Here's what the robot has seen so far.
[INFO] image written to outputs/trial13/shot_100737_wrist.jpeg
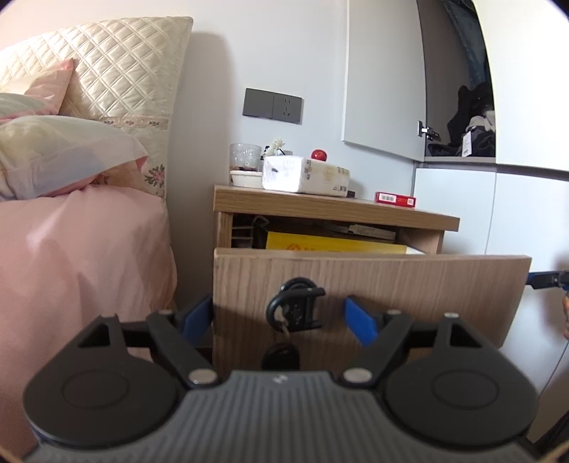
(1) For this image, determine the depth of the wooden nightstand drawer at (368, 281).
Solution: roughly 14.5cm
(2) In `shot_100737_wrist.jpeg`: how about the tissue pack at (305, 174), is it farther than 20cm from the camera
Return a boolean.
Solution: true
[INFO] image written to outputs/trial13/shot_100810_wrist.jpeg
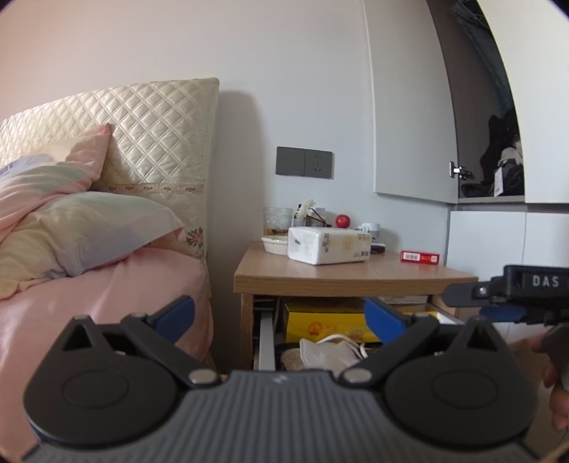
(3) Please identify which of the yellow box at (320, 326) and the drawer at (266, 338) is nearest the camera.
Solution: the drawer
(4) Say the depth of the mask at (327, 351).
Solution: roughly 31.3cm
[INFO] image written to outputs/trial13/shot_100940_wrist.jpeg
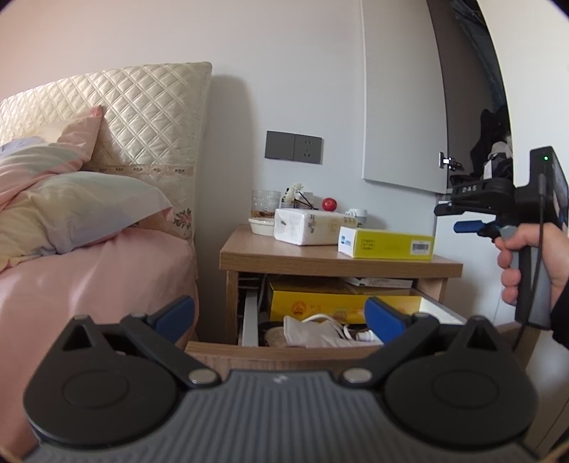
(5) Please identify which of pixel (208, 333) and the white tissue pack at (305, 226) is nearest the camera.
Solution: the white tissue pack at (305, 226)
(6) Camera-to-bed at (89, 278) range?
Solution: roughly 22.6cm
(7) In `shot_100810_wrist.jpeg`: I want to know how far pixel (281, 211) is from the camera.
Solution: roughly 66.3cm
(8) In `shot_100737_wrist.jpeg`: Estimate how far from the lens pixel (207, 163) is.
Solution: roughly 69.3cm
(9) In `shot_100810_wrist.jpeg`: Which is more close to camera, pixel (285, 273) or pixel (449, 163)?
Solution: pixel (285, 273)
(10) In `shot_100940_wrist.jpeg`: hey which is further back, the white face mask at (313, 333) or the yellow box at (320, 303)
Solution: the yellow box
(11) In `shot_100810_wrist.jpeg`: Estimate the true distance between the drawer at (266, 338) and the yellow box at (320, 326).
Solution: roughly 9.1cm
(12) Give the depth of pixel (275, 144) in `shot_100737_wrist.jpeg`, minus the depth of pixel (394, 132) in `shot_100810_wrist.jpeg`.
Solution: -13.6cm
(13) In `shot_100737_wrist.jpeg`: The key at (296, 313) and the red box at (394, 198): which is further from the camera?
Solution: the red box
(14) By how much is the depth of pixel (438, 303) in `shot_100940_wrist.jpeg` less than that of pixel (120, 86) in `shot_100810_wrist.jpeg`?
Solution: 21.3cm
